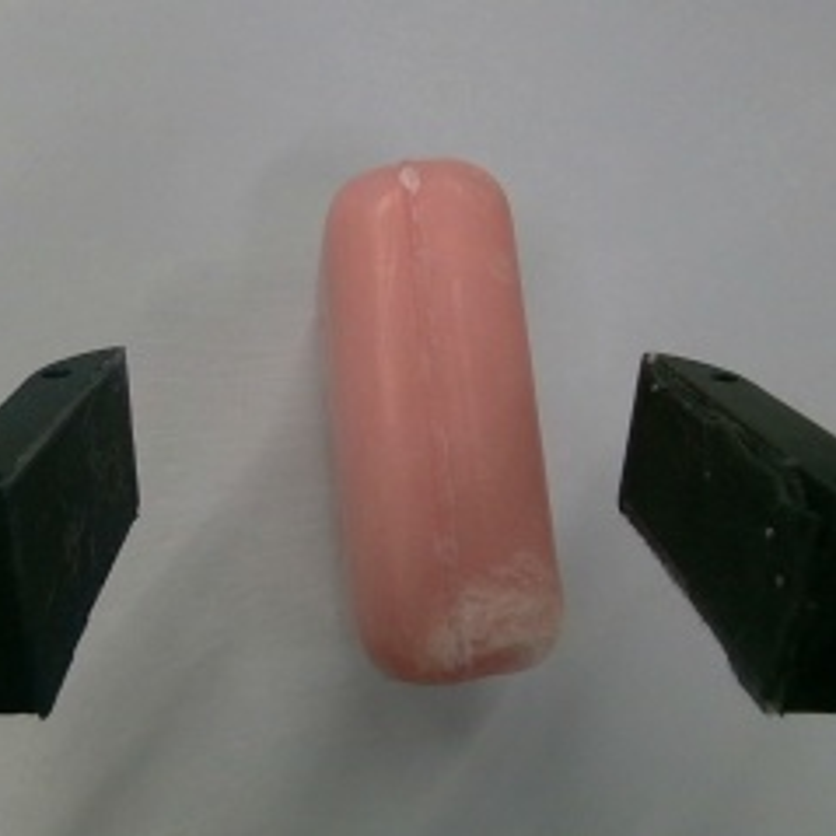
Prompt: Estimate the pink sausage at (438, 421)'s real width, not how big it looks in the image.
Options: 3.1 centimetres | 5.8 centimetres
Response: 3.1 centimetres

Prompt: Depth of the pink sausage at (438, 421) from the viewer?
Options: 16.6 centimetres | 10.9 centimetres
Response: 10.9 centimetres

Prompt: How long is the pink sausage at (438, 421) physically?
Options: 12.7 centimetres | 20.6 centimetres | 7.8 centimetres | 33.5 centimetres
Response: 7.8 centimetres

